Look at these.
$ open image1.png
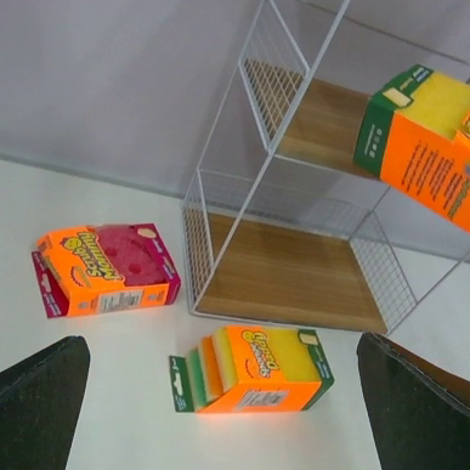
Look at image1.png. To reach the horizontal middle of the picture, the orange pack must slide right.
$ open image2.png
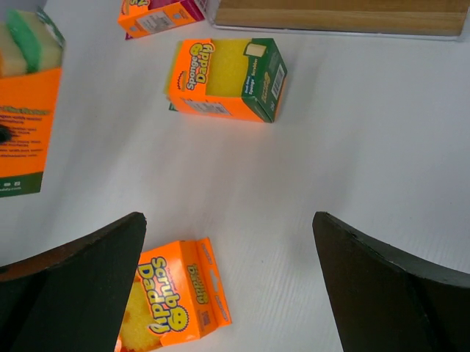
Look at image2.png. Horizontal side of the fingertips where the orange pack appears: left
